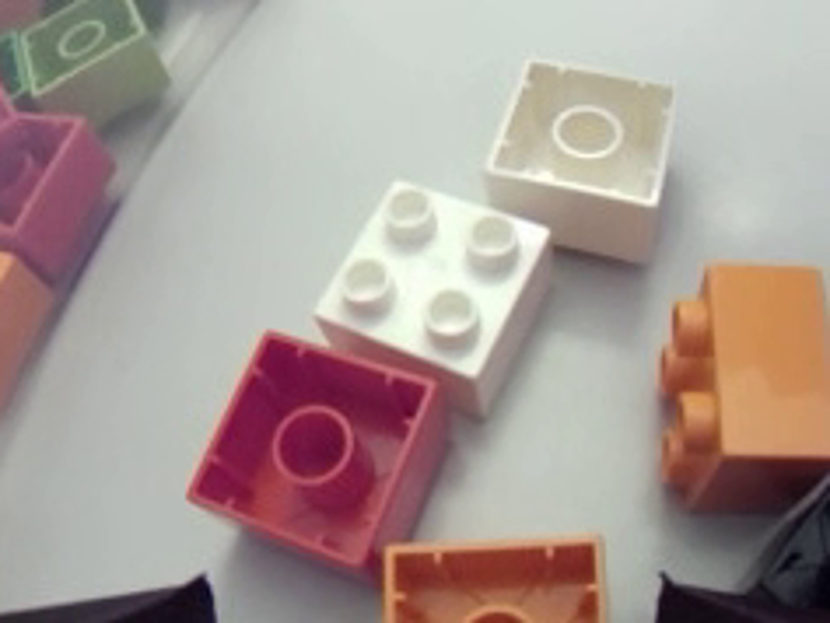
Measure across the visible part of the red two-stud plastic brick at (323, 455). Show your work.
True span ≈ 3.2 cm
Edges: (284, 541), (367, 363)
Apparent span = √((367 − 284)² + (541 − 363)²) = 196 px
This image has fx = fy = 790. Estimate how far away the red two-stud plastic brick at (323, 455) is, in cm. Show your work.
Depth = focal length × true span ÷ apparent span = 790 × 3.2 ÷ 196 = 12.9 cm
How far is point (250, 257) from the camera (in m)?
0.165
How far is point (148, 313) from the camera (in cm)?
16.3
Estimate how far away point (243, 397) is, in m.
0.127
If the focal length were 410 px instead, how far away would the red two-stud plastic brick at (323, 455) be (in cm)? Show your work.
Depth = focal length × true span ÷ apparent span = 410 × 3.2 ÷ 196 = 6.7 cm
